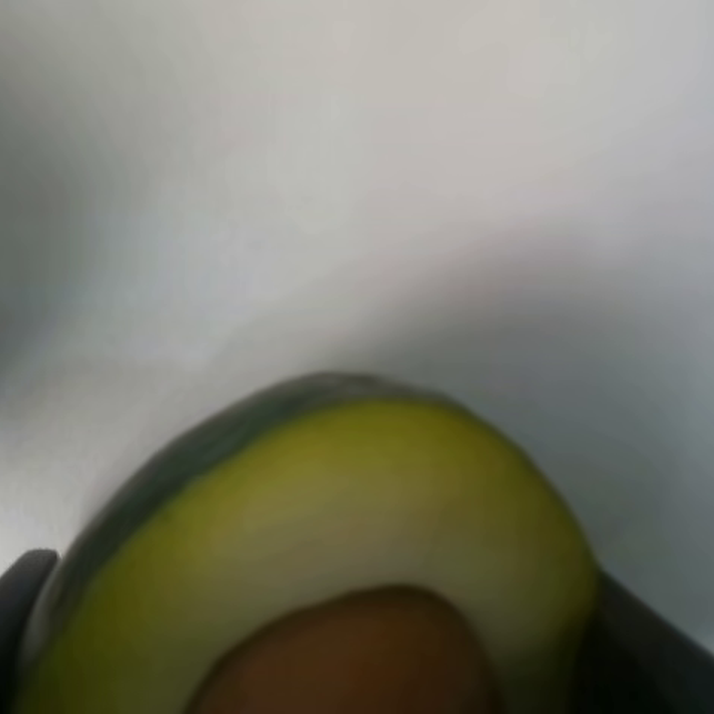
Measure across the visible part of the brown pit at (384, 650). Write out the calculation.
Real size ≈ 2.6 cm
Edge pixels: (233, 650), (482, 650)
Size in the image = 482 - 233 = 249 px
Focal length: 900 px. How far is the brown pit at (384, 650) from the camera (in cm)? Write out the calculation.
Depth = focal length × real size / size in the image = 900 × 2.6 / 249 = 9.4 cm
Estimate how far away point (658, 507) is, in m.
0.131
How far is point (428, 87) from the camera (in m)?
0.121
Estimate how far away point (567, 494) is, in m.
0.131
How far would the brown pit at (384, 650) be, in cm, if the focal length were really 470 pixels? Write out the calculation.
Depth = focal length × real size / size in the image = 470 × 2.6 / 249 = 4.9 cm
